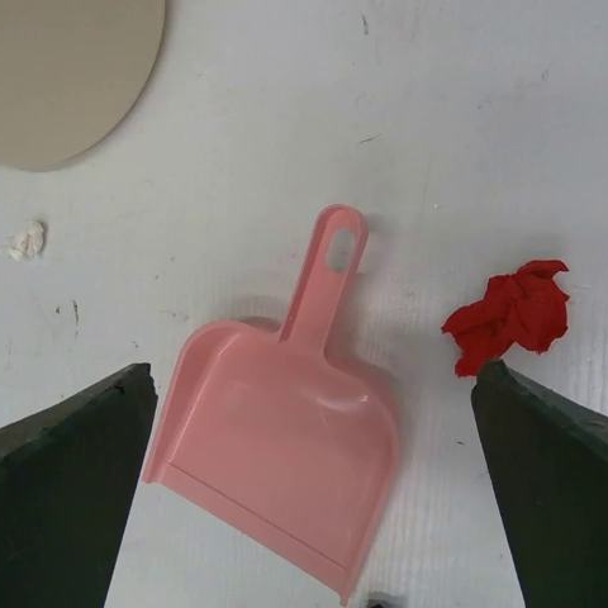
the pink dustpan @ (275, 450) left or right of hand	left
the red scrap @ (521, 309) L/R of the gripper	right
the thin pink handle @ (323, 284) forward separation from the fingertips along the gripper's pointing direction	106 millimetres
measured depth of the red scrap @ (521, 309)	259 millimetres
